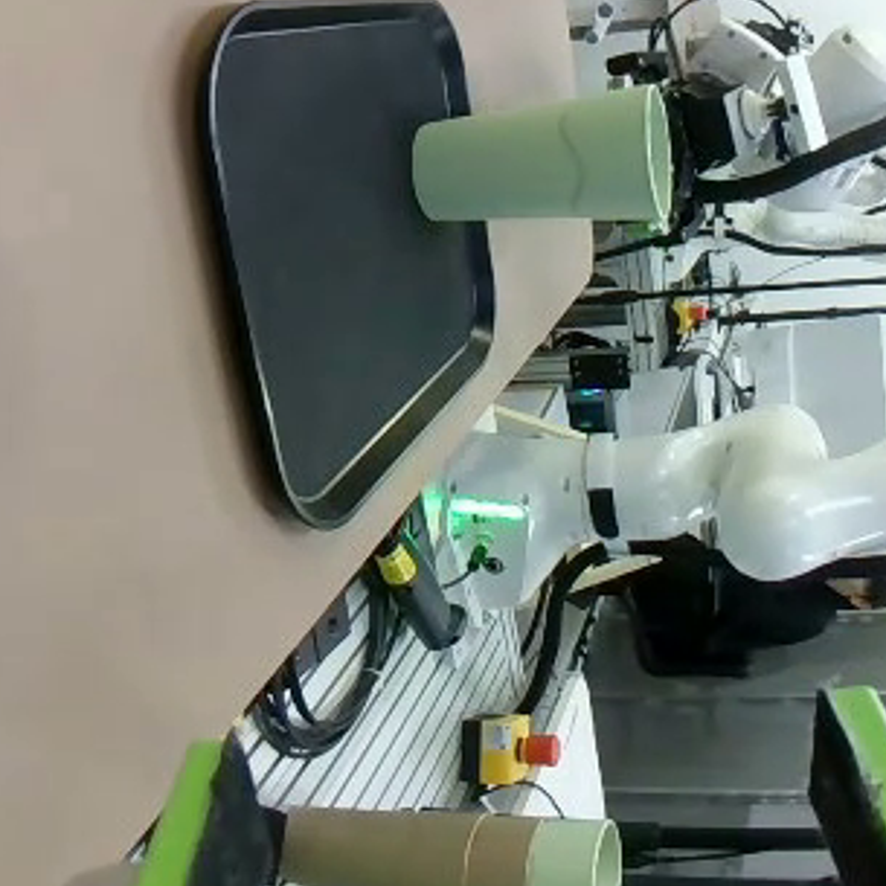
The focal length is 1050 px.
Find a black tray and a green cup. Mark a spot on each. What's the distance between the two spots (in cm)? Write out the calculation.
Black tray: pixel (361, 300), depth ≈ 59.7 cm
Green cup: pixel (588, 158), depth ≈ 62.7 cm
Offset in the image plane ≈ 15.7 cm
Depth offset = 62.7 - 59.7 = 3.0 cm
Straight-line distance = √(offset in the image plane² + depth offset²) = √(15.7² + 3.0²) = 16.0 cm
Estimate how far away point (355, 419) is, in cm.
57.9
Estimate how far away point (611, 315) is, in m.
2.756
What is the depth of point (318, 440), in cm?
53.7
